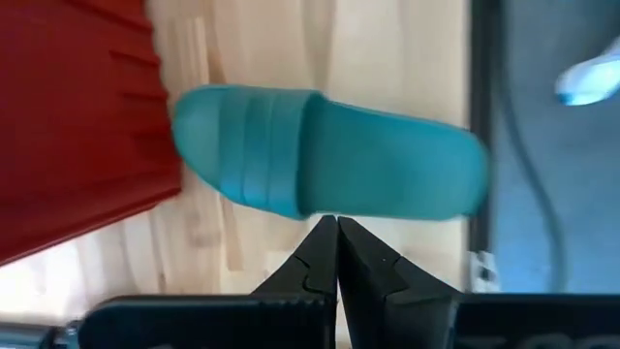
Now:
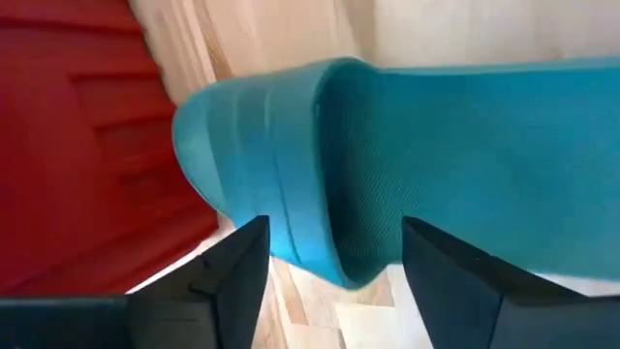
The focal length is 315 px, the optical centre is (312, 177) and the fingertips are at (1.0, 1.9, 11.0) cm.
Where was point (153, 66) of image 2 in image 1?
[155, 57]
